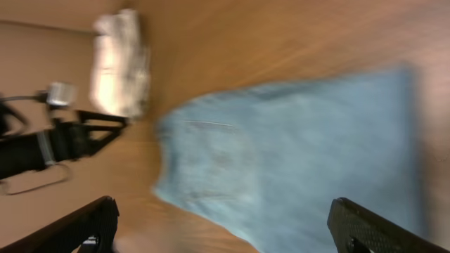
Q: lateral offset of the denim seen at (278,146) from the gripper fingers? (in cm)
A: From here, 7.3 cm to the right.
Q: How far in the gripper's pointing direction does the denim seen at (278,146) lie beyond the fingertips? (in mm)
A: Around 195 mm forward.
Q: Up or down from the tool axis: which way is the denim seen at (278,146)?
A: Shift down.
